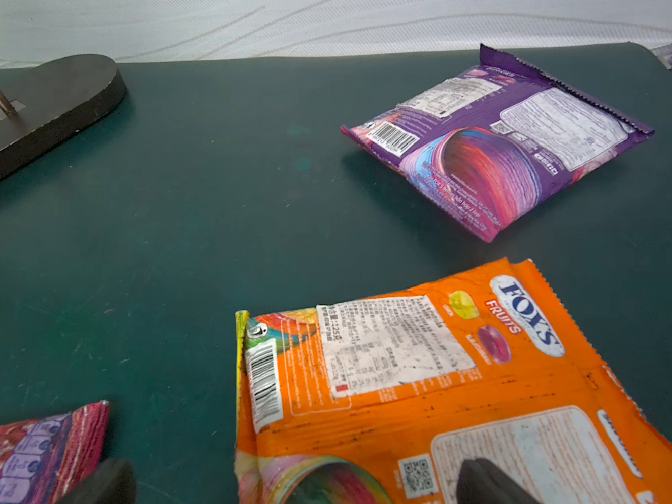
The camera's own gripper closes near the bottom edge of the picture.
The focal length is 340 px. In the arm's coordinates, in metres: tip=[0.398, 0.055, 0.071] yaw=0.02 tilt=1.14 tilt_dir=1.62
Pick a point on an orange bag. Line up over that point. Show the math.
Orange bag: at (449, 390)
Spot straight below the gripper: (299, 500)
Offset right in the image ≈ 0.063 m
Offset up in the image ≈ 0.037 m
Image right, in the arm's axes = (cos(yaw), sin(yaw)) = (cos(0.02), sin(0.02)) = (1.000, 0.020)
Image up, in the arm's axes = (-sin(yaw), cos(yaw)) = (-0.020, 1.000)
Move = offset right · image right + offset up · image up = 0.063 · (1.000, 0.020) + 0.037 · (-0.020, 1.000) = (0.062, 0.038) m
New position = tip + move = (0.398, 0.055) + (0.062, 0.038) = (0.460, 0.093) m
Distance to move = √(0.062² + 0.038²) = 0.073 m
Lined up before the move (within 0.02 m)? 0.073 ≥ 0.02, so no
